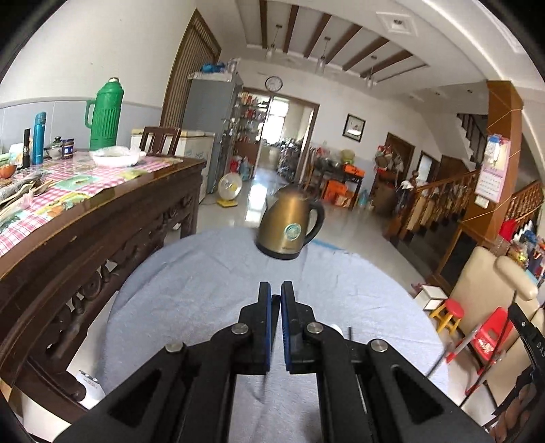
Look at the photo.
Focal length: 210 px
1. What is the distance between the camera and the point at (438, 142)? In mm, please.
About 3946 mm from the camera.
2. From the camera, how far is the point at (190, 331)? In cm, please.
That's 34.4 cm.
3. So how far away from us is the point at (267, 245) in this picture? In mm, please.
It's about 656 mm away.
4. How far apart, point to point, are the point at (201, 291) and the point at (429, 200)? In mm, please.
~3538 mm
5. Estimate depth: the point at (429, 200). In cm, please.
263.3 cm.
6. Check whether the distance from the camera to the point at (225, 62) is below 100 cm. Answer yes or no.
No
